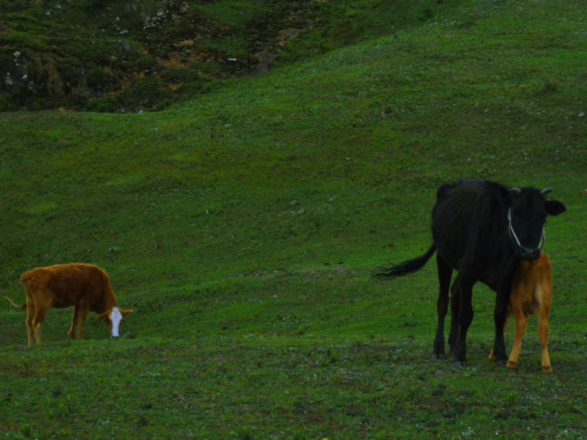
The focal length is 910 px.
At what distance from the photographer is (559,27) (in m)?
53.5

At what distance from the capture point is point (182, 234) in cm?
3559

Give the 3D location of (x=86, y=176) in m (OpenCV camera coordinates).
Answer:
(-9.29, -1.97, 42.12)

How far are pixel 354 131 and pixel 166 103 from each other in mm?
20512

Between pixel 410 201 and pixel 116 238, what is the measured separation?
37.6 feet

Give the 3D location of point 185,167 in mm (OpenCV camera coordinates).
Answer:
(-4845, -2402, 41861)

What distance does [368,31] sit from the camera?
2827 inches

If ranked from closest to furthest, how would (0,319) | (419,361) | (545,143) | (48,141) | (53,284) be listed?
(419,361)
(53,284)
(0,319)
(545,143)
(48,141)

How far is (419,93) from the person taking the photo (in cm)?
4613

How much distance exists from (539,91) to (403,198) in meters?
11.8

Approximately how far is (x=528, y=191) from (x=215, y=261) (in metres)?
19.5

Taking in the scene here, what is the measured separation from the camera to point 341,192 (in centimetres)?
3764

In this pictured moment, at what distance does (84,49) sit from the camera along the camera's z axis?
228 ft

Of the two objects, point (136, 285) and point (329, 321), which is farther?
point (136, 285)

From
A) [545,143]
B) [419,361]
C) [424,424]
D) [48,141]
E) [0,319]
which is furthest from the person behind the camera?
[48,141]

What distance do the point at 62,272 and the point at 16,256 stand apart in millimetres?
11821

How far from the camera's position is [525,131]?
1585 inches

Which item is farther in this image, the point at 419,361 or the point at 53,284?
the point at 53,284

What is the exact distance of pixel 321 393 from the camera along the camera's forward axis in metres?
14.4

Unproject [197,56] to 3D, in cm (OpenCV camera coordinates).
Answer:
(-742, -1270, 7130)

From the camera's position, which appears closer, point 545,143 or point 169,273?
point 169,273

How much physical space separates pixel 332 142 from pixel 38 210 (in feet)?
43.4

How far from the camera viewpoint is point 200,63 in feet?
227
